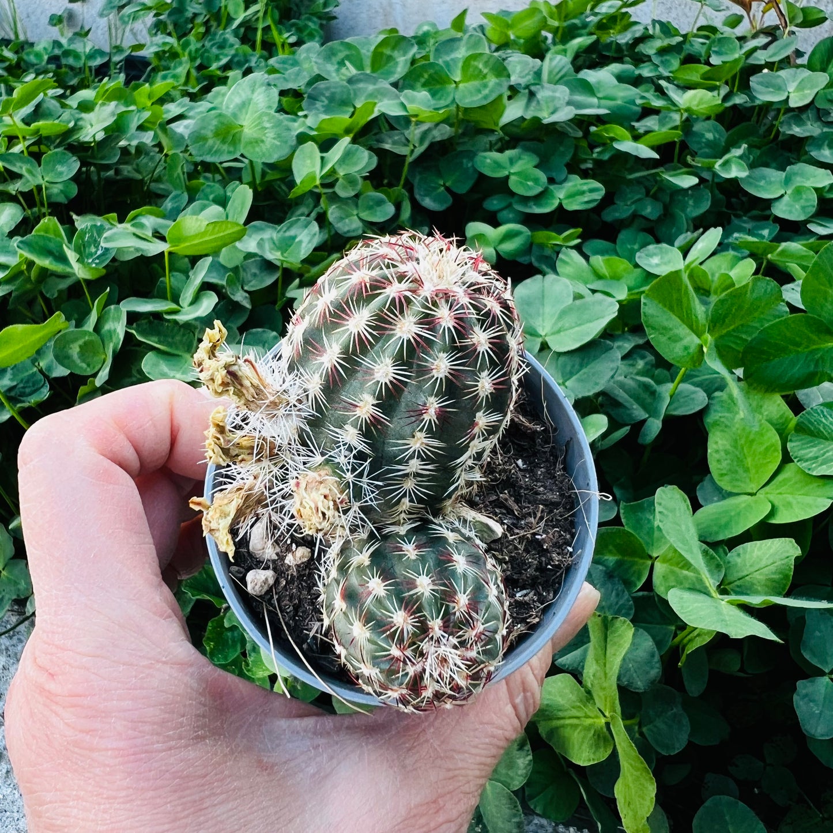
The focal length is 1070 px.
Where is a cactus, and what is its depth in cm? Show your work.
Position in the image: (380, 458)
Opposite edges: (363, 241), (400, 705)
Span in the image = sqrt((400 - 363)**2 + (705 - 241)**2) = 465 px
True span ~ 8.0 cm
Distance from the camera = focal length * true span / span in the image = 1070 * 8.0 / 465 = 18.4 cm
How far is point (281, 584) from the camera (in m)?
0.208
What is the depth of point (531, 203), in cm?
29.3
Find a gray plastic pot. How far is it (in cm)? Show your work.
Position in the image: (551, 613)
Opposite edges: (268, 653), (595, 480)
Span in the image = sqrt((595 - 268)**2 + (653 - 480)**2) = 370 px
True span ~ 7.2 cm
Distance from the camera = focal length * true span / span in the image = 1070 * 7.2 / 370 = 20.8 cm
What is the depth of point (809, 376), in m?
0.230
